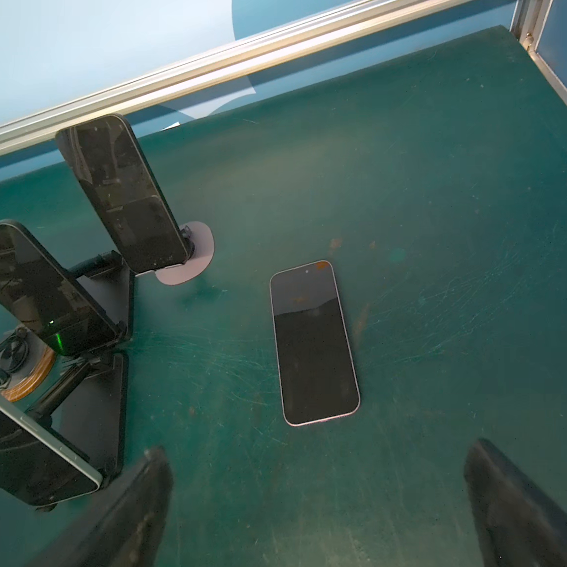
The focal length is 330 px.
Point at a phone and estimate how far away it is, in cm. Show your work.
Location: (314, 351)
Opposite edges: (294, 268), (324, 419)
Apparent span = √((324 - 294)² + (419 - 268)²) = 154 px
Actual span ≈ 15.0 cm
Distance from the camera = focal length · actual span / apparent span = 330 · 15.0 / 154 = 32.1 cm
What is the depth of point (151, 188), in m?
0.322
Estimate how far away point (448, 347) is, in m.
0.299
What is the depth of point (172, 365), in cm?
35.4
